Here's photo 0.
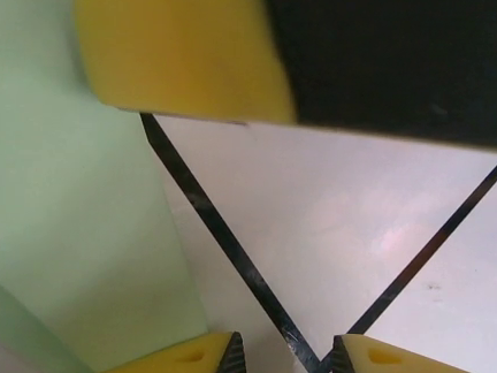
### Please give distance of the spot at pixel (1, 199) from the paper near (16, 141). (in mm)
Approx. 10 millimeters.

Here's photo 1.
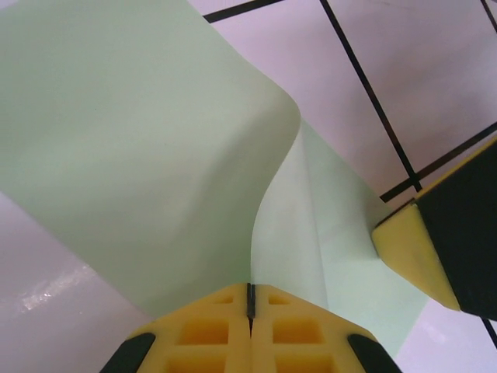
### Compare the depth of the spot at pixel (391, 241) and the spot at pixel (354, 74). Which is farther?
The spot at pixel (354, 74).

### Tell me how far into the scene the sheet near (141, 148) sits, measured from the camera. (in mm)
Approx. 109 millimeters.

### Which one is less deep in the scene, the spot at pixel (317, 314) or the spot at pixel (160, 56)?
The spot at pixel (317, 314).

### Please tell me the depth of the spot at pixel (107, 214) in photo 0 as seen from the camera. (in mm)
Approx. 86 millimeters.

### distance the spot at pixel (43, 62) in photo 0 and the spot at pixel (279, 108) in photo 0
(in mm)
Approx. 61 millimeters.

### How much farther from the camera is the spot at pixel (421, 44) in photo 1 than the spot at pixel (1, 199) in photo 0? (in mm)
78 millimeters.

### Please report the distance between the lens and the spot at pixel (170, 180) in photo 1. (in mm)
Approx. 111 millimeters.

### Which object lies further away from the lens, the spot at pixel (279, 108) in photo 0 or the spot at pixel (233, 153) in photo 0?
The spot at pixel (233, 153) in photo 0.

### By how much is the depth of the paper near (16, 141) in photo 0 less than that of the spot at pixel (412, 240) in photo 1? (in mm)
23 millimeters.

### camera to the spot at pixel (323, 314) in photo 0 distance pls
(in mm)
Approx. 107 millimeters.

